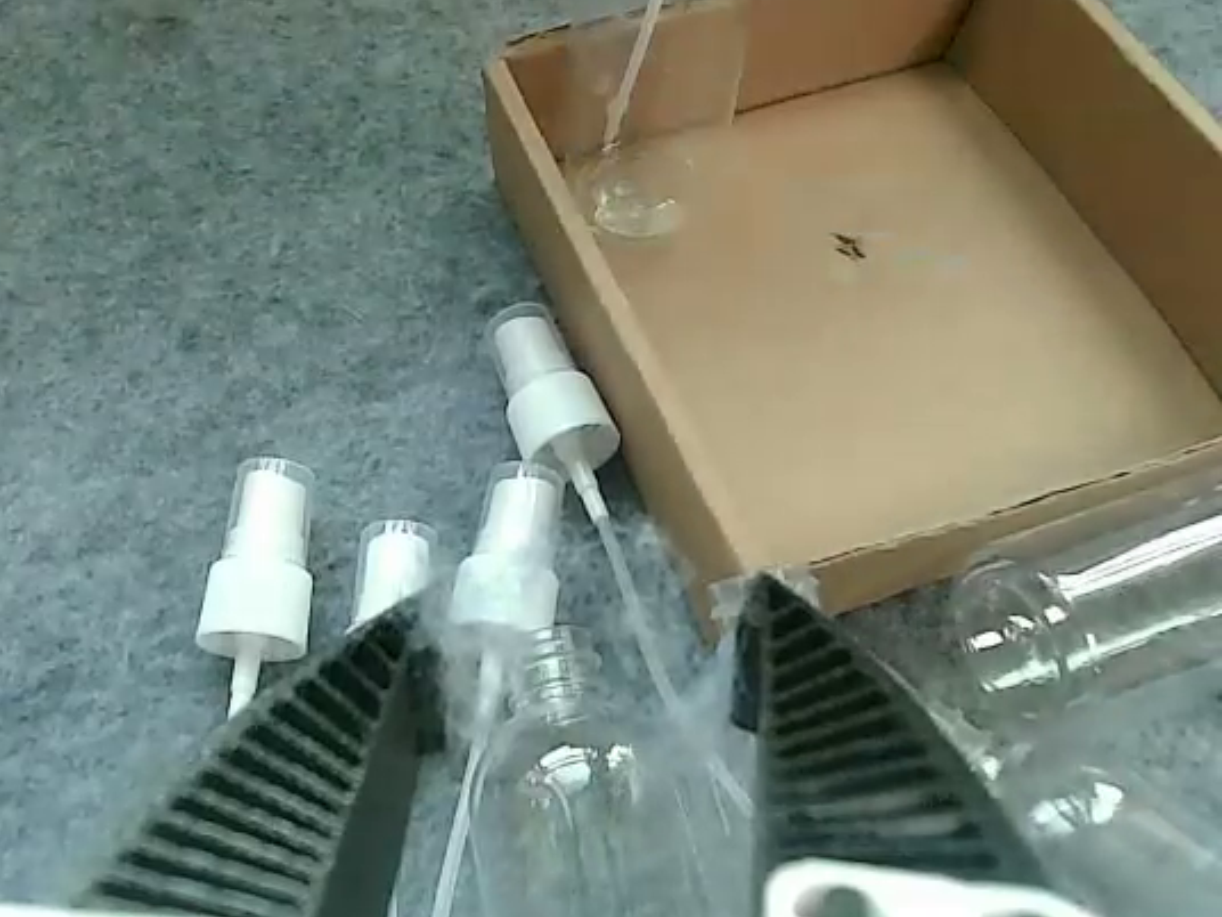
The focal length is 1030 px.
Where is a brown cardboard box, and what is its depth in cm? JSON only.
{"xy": [901, 311], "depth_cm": 26.4}
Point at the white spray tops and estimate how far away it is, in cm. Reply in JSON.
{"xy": [258, 562], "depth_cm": 21.4}
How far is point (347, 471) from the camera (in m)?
0.24
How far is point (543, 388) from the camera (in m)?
0.23
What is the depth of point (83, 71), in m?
0.31
